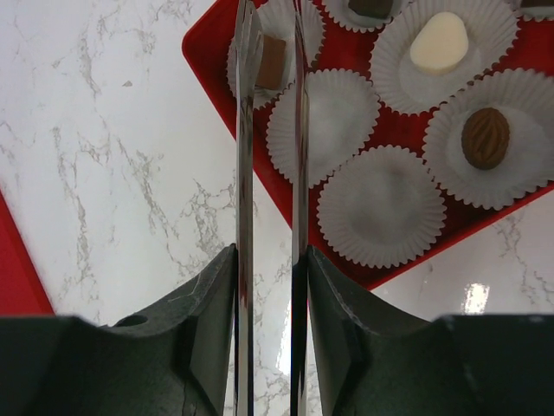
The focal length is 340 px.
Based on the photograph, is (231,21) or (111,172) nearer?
(231,21)

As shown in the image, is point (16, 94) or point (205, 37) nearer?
point (205, 37)

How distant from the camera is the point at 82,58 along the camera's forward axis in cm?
35.0

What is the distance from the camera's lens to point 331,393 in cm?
8.6

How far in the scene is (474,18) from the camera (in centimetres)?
18.8

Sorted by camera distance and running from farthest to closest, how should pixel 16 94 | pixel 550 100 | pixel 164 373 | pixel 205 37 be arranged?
pixel 16 94 > pixel 205 37 > pixel 550 100 > pixel 164 373

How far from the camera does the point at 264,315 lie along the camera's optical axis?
0.895ft

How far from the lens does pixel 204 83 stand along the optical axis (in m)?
0.21

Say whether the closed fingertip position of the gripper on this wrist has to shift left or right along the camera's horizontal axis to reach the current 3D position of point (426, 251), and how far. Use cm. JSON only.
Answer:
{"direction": "right", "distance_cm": 8.7}

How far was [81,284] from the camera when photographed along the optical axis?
1.173ft

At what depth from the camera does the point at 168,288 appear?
1.021 feet

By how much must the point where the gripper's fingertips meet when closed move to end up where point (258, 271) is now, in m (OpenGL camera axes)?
(-0.012, -0.030, -0.125)

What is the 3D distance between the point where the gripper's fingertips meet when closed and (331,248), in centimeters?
8.2

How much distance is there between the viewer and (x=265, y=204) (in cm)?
27.1

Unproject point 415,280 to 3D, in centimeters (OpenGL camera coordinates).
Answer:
(9.5, -4.8, -22.8)

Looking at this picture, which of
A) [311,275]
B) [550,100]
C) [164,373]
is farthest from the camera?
[550,100]

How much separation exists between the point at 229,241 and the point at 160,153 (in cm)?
10.7

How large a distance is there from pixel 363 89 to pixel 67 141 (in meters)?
0.32

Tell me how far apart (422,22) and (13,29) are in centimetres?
45.3

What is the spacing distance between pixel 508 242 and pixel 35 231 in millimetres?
458

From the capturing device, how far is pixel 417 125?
8.06 inches

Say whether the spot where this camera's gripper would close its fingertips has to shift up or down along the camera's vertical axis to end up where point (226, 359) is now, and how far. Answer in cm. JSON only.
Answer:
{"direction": "down", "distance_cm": 2.9}

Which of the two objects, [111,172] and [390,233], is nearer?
[390,233]

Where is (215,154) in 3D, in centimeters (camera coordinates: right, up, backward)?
(-5.1, 4.6, -28.8)

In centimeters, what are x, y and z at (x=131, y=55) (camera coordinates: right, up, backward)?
(-13.9, 14.8, -32.4)

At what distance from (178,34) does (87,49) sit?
117 mm

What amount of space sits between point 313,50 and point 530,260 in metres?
0.19
